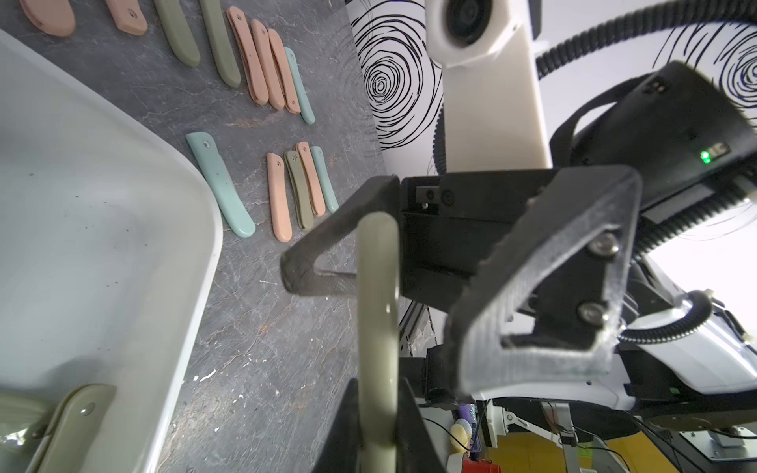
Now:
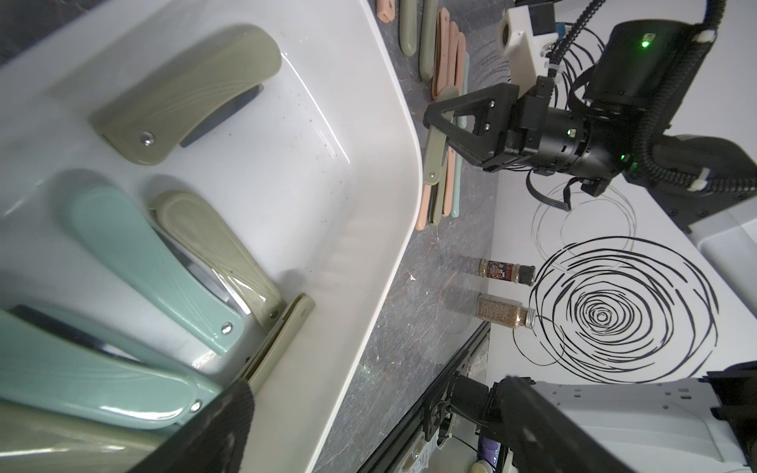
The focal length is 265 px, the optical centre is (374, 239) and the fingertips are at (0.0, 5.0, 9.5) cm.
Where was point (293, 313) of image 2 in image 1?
[64, 418]
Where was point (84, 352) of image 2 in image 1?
out of view
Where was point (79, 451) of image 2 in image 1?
out of view
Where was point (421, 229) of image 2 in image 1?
[287, 240]
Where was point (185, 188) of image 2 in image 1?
out of view
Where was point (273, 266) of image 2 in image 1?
[27, 372]
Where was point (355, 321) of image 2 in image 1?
[158, 386]
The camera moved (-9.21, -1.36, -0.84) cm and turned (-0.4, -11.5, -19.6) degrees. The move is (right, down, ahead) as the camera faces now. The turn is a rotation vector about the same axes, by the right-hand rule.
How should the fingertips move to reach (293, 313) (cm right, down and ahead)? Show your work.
Same point in image 1: (64, 418)
Lens distortion: small
With the camera's turn undone = (64, 418) rotated by (0.4, 11.5, 19.6) degrees = (136, 298)
Shift in x = 136 − 293 = -157 px
Pixels from centre = 136 − 374 = -238 px
Depth = (focal length × move right − pixels from centre × move ahead) ÷ shift = (265 × (-9.21) − (-238) × (-0.84)) ÷ (-157) = (-2440.65 − 199.92) ÷ (-157) = -2640.57 ÷ (-157) = 16.8 cm
Right of the camera ≈ -5.1 cm
Down from the camera ≈ 4.4 cm
From the fingertips = (right, down, depth) − fingertips = (-5.1, 4.4, 16.8) − (0.0, 5.0, 9.5) = (-5.1, -0.6, 7.3) cm
Would closing now pinch that exact spot? no
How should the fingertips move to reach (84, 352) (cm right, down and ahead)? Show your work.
Same point in image 1: out of view, so can't triangulate
Estimated depth ≈ 9.8 cm
Right of the camera ≈ -10.8 cm
Down from the camera ≈ 3.9 cm
From the fingertips = (right, down, depth) − fingertips = (-10.8, 3.9, 9.8) − (0.0, 5.0, 9.5) = (-10.8, -1.1, 0.3) cm
Would closing now pinch that exact spot? no
